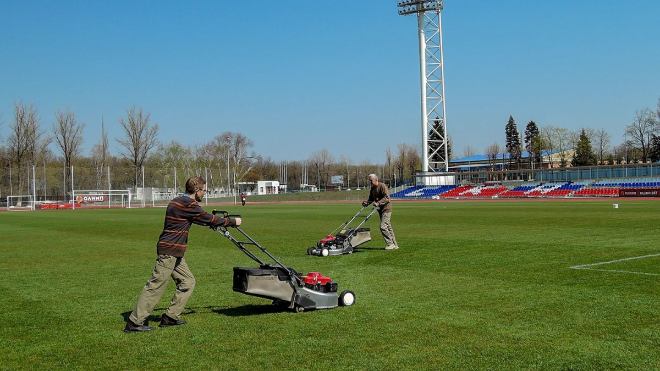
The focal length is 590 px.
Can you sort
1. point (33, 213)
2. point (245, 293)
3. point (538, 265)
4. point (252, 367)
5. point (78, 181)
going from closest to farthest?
point (252, 367) < point (245, 293) < point (538, 265) < point (33, 213) < point (78, 181)

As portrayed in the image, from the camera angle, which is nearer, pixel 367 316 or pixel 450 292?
pixel 367 316

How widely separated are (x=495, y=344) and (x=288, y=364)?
85.3 inches

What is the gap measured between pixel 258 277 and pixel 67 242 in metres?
15.2

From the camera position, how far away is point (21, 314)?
837cm

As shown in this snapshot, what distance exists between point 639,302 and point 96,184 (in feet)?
205

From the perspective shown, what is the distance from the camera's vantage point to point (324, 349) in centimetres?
614

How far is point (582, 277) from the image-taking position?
1006 centimetres

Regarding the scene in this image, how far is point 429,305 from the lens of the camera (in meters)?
8.17

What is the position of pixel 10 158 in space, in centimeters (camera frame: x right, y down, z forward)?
(-4146, -349, 7631)

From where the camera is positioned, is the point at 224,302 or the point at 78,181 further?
the point at 78,181

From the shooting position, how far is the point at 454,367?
5402 millimetres

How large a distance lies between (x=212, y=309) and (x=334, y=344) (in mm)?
2661

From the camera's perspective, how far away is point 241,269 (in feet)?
25.1

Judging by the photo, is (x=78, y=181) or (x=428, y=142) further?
(x=428, y=142)

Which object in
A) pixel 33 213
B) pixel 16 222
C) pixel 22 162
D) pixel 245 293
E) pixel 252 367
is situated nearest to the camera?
pixel 252 367

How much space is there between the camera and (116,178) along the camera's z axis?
63.9 meters

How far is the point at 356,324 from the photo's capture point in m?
7.23

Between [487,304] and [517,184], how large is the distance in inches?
2748

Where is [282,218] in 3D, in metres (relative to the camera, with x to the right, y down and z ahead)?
(-2.69, 1.89, 33.66)

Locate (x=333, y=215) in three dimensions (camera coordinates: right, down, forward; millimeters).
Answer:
(186, 1822, 36125)

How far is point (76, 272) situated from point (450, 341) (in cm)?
934

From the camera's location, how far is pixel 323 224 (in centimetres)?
2700
